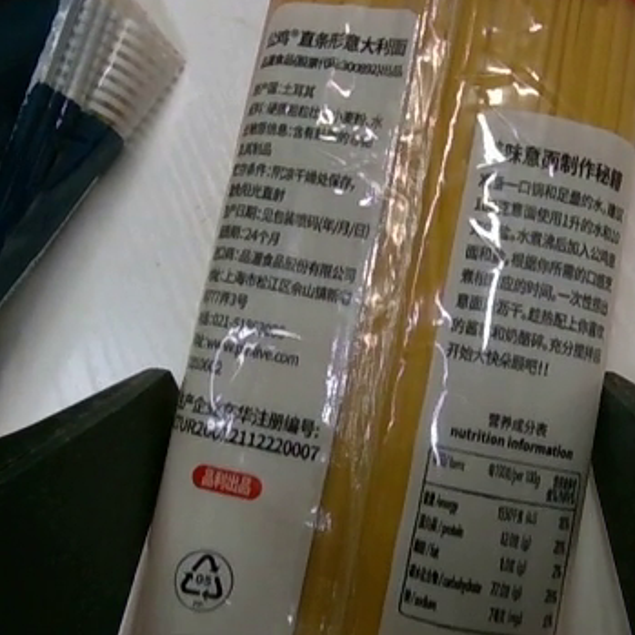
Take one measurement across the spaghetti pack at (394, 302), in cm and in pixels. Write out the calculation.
Real size ≈ 7.6 cm
Opposite edges: (210, 275), (605, 335)
Size in the image = sqrt((605 - 210)^2 + (335 - 275)^2) = 400 px
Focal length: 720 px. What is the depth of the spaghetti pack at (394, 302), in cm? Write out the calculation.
Distance = focal length * real size / size in the image = 720 * 7.6 / 400 = 13.7 cm
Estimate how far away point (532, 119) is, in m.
0.131
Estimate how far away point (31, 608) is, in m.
0.094
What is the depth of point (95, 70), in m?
0.150
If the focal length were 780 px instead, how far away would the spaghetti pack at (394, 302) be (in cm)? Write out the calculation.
Distance = focal length * real size / size in the image = 780 * 7.6 / 400 = 14.8 cm
